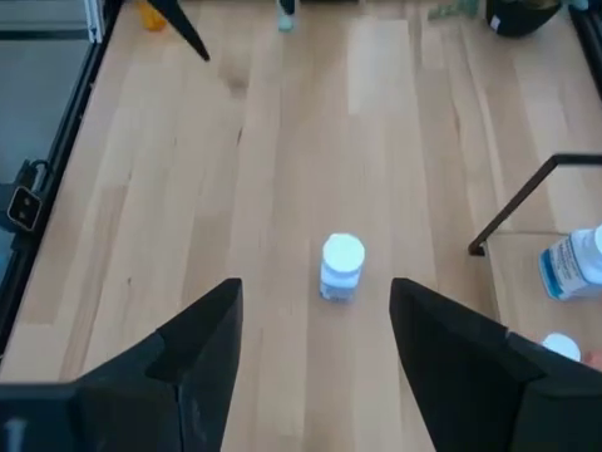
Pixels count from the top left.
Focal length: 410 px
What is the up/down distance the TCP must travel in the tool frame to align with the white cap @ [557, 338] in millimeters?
down 139
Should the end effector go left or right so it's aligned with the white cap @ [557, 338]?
right
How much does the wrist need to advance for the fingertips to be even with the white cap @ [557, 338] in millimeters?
167
